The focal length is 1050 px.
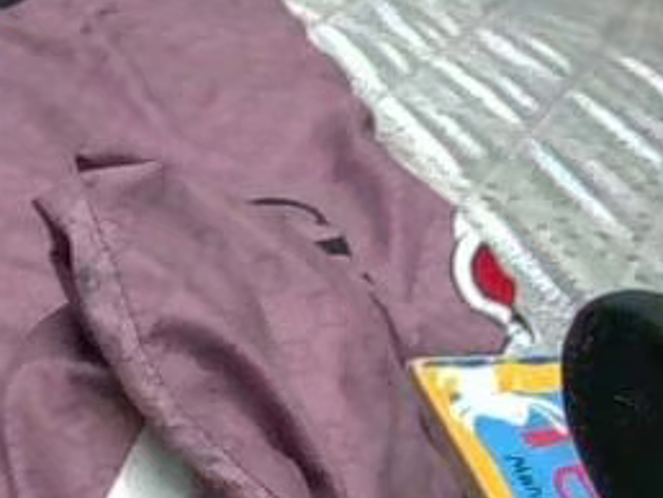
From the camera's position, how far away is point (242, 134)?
587 mm

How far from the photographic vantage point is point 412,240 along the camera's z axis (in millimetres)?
511

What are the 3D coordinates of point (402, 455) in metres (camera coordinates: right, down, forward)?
(0.023, 0.071, 0.366)

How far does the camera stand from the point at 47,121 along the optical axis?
565 millimetres

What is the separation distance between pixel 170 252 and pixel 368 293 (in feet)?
0.357

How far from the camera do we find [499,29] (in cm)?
85.7

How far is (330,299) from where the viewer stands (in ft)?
1.272

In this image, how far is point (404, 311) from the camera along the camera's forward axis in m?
0.457

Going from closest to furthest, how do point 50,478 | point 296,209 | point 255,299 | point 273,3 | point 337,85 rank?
point 50,478 < point 255,299 < point 296,209 < point 337,85 < point 273,3

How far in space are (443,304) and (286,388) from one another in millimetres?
178

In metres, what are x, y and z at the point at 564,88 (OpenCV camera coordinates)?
(0.163, -0.115, 0.775)

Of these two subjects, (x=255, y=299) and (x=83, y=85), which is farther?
(x=83, y=85)

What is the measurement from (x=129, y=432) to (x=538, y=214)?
363 mm

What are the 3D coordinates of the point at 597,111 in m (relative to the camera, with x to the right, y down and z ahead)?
(0.180, -0.095, 0.748)

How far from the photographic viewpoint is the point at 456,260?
502 millimetres

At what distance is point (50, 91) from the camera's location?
1.965ft

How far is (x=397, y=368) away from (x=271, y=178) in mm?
173

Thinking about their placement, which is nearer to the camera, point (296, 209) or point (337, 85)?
point (296, 209)

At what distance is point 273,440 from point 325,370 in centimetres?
5.3

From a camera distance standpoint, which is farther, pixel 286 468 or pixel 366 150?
pixel 366 150

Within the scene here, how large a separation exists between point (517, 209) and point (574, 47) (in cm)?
28.1

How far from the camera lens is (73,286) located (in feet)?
1.018

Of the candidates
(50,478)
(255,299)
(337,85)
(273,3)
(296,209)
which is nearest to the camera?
(50,478)
